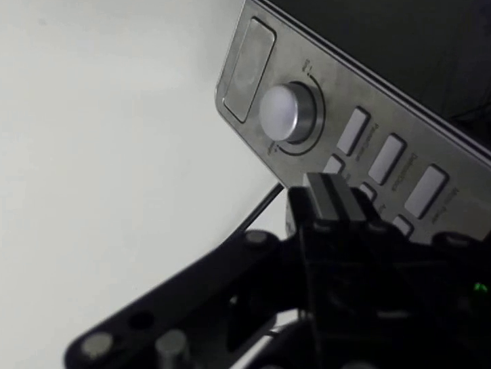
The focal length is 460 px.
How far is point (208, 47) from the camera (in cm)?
30.3
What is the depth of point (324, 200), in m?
0.143
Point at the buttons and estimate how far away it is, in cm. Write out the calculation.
Position in the image: (387, 159)
Endpoints: (374, 180), (399, 138)
Apparent size = sqrt((399 - 374)^2 + (180 - 138)^2) = 49 px
Physical size ≈ 2.2 cm
Depth = focal length * physical size / apparent size = 460 * 2.2 / 49 = 20.7 cm
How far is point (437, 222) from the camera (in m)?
0.185
